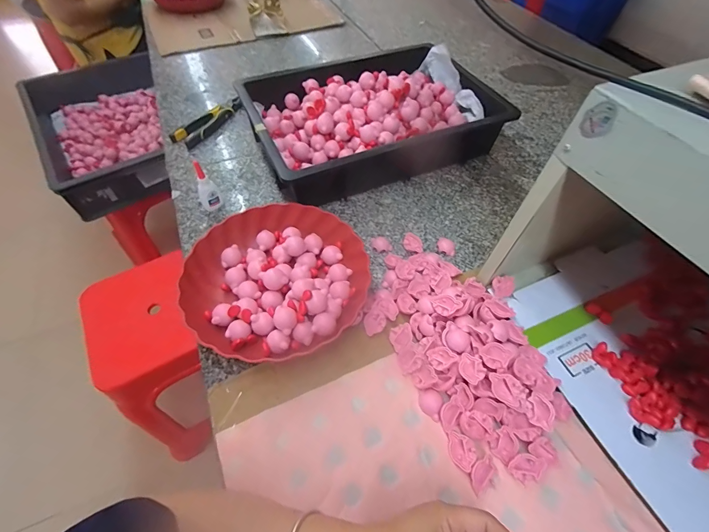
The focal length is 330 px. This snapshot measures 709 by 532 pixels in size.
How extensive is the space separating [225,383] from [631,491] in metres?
0.45

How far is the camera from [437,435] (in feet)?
1.20

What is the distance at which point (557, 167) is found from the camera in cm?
30.8

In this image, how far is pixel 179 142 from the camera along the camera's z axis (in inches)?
25.50

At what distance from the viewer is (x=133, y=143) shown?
36.44 inches

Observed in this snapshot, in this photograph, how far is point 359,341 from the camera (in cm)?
42.6

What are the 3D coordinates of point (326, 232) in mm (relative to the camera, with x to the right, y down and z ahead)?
(-43, -51, 504)

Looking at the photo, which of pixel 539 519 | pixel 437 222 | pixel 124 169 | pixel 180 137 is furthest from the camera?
pixel 124 169

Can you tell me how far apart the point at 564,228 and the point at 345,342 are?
0.36 metres

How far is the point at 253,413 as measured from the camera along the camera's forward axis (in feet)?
1.22

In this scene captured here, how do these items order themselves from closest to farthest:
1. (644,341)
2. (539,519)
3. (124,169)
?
(539,519)
(644,341)
(124,169)

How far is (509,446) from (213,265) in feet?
1.39

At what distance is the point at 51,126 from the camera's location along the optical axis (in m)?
1.05

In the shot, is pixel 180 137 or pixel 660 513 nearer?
pixel 660 513

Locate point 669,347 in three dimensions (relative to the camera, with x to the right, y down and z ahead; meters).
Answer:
(0.376, 0.097, 0.394)

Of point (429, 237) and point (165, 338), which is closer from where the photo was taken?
point (429, 237)

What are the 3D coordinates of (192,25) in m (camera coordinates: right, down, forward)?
(-0.452, -0.672, 0.927)

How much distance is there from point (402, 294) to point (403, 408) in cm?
14.4

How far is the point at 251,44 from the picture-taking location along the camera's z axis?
902 mm

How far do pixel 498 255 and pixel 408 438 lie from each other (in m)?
0.24

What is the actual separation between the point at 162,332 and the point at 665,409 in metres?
0.81

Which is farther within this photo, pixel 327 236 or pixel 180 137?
pixel 180 137

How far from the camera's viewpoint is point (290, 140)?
573mm
